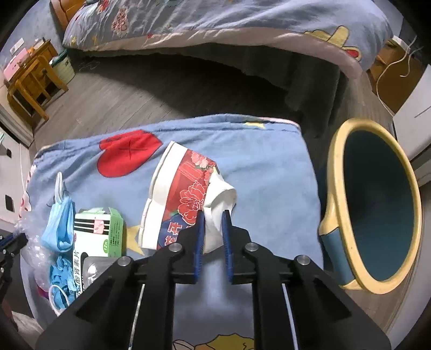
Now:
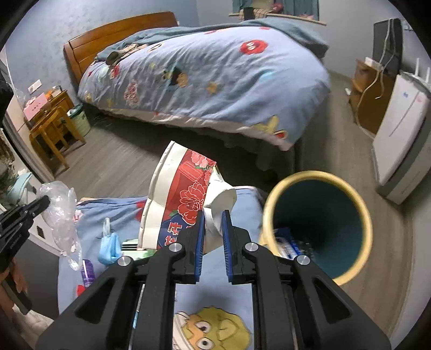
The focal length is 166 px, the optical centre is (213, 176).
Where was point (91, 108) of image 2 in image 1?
[76, 53]
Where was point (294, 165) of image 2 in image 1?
[331, 111]
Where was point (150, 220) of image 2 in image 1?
moved
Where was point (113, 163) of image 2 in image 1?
[94, 105]
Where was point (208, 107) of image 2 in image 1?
[226, 15]
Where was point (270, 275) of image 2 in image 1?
on the gripper
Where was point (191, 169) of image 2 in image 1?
moved
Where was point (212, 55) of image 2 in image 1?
out of view
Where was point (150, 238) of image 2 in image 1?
moved
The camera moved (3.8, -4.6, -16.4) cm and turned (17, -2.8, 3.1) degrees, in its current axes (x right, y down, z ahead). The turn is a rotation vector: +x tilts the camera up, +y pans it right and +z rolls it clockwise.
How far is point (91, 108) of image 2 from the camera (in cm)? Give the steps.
In image 1: (76, 53)
Lens distortion: too large to triangulate
Depth by eye ≈ 128.6 cm
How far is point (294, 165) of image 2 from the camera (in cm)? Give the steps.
In image 1: (331, 111)
Lens distortion: too large to triangulate
Depth by eye ≈ 50.2 cm
